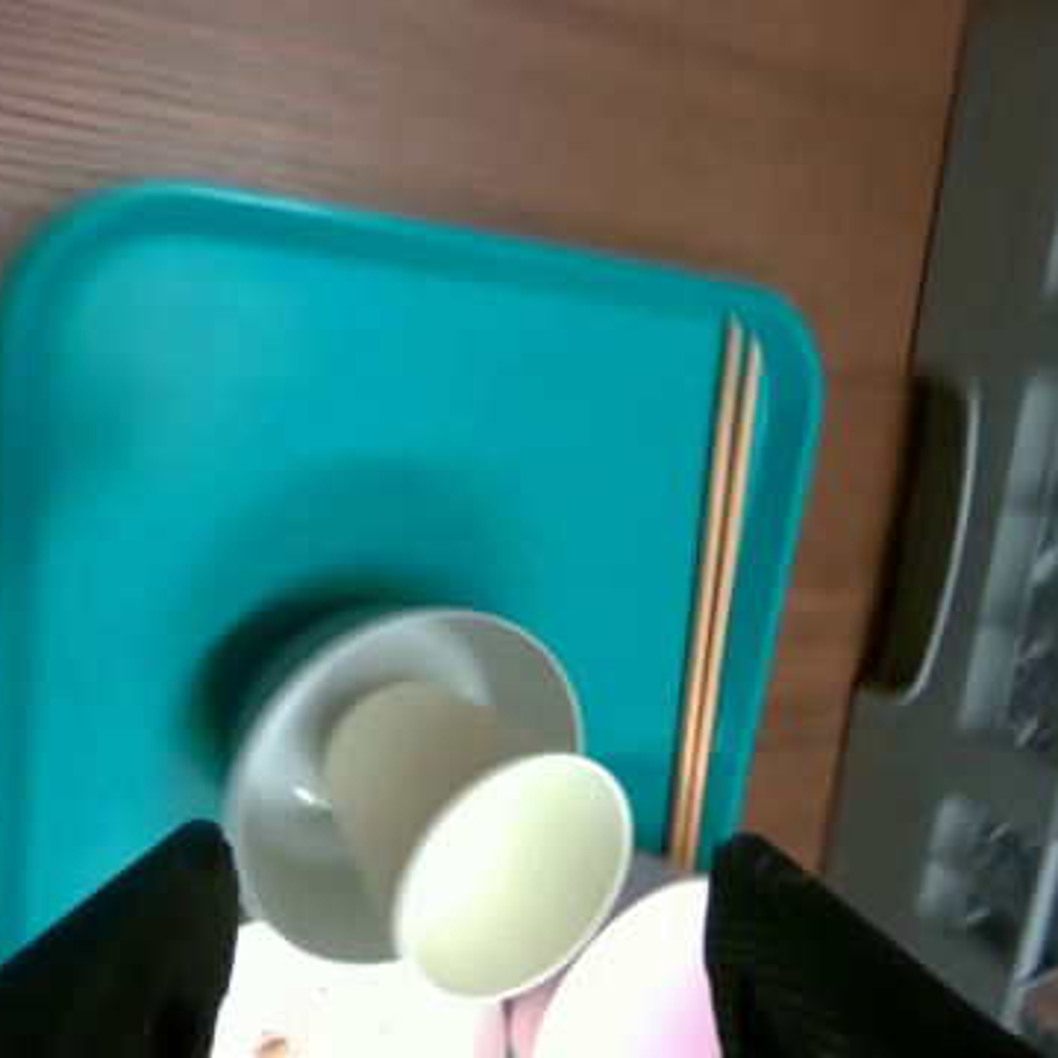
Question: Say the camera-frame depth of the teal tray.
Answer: 0.305 m.

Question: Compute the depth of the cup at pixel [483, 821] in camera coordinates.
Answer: 0.258 m.

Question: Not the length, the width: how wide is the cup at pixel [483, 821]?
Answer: 0.067 m.

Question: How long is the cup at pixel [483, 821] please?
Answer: 0.096 m.

